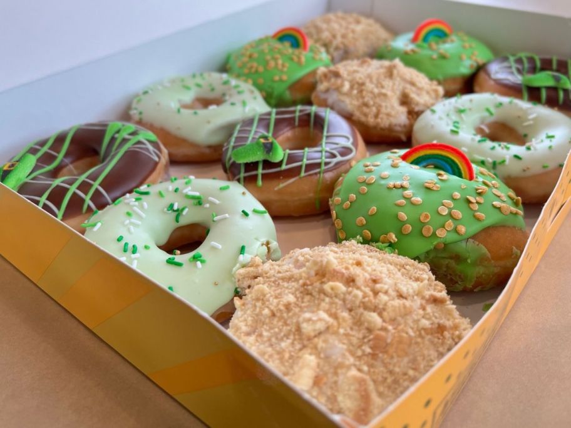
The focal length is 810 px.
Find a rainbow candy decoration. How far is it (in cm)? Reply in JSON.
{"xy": [441, 159], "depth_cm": 41.0}
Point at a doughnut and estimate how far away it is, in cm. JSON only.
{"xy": [434, 214], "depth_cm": 38.0}
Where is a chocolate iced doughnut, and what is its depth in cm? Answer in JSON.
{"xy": [292, 157], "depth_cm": 44.0}
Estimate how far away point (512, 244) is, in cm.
38.2
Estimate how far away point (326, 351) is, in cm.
31.8
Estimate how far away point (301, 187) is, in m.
0.43
